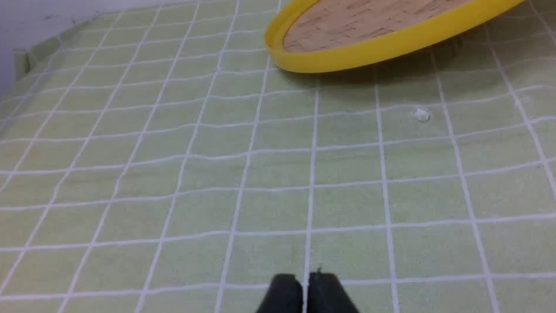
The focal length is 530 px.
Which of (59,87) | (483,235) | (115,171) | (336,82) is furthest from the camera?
(59,87)

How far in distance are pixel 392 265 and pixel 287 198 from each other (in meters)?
0.085

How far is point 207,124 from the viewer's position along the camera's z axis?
0.418 meters

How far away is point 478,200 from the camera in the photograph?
12.10 inches

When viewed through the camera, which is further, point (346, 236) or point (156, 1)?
point (156, 1)

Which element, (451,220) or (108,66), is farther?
(108,66)

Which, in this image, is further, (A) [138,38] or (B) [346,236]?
(A) [138,38]

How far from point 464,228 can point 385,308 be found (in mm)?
68

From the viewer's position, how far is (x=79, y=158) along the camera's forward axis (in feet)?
1.351

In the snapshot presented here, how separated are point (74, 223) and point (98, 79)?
192mm

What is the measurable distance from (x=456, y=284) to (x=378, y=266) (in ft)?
0.135

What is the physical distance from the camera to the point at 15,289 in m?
0.319

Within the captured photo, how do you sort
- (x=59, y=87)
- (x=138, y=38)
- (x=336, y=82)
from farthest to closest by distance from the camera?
(x=138, y=38), (x=59, y=87), (x=336, y=82)

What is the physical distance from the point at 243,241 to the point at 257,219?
19 mm

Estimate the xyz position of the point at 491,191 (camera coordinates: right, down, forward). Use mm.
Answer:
(127, 21, 311)

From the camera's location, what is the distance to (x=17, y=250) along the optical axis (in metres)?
0.345

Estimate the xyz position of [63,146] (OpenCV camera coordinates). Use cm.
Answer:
(-17.1, -0.7, 42.8)

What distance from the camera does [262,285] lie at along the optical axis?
28.9 centimetres

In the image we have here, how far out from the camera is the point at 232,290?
0.953 ft

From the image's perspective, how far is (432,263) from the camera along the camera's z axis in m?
0.280

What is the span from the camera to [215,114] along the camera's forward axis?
42.6cm

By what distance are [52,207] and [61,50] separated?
253 mm

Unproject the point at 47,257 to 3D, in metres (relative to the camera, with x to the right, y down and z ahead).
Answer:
(-0.145, 0.064, 0.335)
